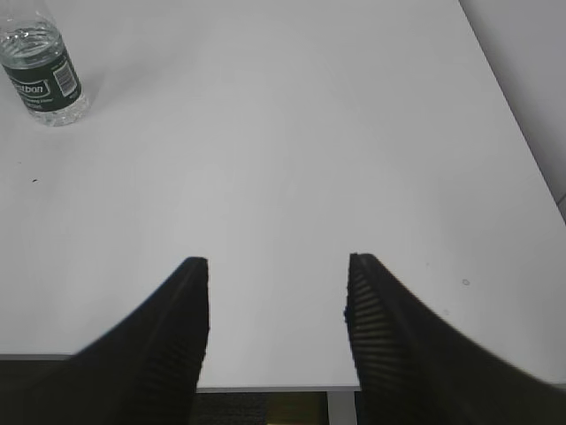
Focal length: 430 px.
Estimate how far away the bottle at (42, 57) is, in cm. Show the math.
Physical size ≈ 6.1 cm
Opposite edges: (6, 74), (65, 48)
Size in the image = √((65 - 6)² + (74 - 48)²) = 64 px
Distance = focal length · physical size / size in the image = 430 · 6.1 / 64 = 41.0 cm
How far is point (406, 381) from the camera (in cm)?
7.4
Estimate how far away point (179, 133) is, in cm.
48.6
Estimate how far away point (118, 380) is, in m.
0.066
